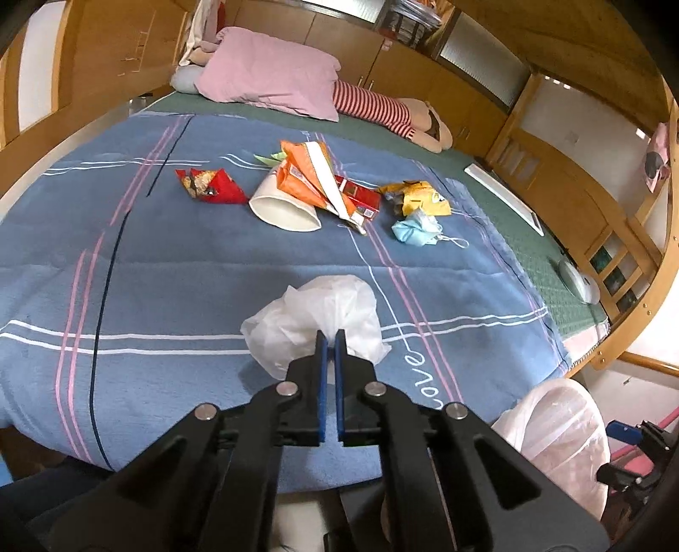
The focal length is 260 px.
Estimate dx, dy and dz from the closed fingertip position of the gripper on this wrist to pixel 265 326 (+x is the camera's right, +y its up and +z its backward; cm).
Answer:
(-3.3, 0.7, -0.1)

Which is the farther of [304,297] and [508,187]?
[508,187]

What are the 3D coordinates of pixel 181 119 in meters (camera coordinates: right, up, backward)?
(-0.342, 0.355, -0.456)

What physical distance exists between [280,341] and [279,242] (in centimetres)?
17.9

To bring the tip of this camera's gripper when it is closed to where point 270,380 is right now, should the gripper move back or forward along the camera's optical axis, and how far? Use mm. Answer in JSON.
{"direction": "forward", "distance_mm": 55}

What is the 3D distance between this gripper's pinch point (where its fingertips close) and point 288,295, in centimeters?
3.1

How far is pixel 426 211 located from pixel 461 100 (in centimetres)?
146.9

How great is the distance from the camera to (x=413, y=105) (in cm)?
101.5

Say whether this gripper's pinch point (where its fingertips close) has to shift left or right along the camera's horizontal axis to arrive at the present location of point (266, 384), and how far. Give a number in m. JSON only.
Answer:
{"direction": "left", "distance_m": 0.048}

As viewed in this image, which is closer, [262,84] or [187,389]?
[187,389]

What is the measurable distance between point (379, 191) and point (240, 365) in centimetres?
39.8

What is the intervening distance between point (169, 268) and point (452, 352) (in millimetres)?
312

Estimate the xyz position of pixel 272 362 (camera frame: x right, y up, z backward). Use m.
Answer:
(-0.031, -0.049, -0.135)

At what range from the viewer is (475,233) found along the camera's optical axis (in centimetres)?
52.7

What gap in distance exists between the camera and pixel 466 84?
3.770ft

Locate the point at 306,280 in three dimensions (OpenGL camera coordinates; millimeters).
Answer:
(-24, -7, -266)

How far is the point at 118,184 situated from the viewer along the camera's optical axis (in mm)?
259

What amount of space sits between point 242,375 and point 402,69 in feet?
5.224

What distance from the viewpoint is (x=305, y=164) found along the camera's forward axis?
29.5 cm

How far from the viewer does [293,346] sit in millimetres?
127

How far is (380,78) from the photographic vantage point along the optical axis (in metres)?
1.125

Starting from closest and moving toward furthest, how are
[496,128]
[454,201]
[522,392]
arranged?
[522,392], [454,201], [496,128]

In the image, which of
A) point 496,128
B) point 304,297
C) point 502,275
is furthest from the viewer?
point 496,128

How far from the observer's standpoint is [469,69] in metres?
1.093

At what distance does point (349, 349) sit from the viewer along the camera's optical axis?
0.128 m

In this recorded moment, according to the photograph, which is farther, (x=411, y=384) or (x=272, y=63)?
(x=272, y=63)

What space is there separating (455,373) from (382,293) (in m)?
0.124
